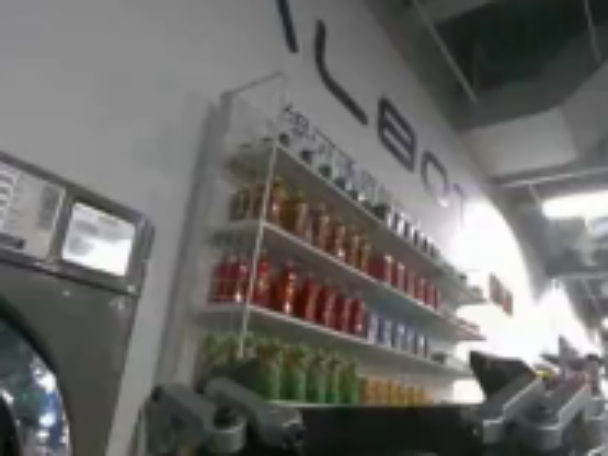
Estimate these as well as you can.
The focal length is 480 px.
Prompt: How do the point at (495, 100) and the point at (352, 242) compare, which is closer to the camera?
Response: point at (352, 242)

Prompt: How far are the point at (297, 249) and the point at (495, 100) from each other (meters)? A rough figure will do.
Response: 3.4

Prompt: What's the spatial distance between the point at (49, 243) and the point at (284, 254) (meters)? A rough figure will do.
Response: 1.3

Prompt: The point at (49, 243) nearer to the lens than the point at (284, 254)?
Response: yes

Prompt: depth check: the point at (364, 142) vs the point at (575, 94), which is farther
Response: point at (575, 94)

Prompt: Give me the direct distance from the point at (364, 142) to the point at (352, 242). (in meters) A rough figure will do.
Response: 1.1

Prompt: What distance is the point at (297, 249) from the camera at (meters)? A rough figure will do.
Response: 2.0

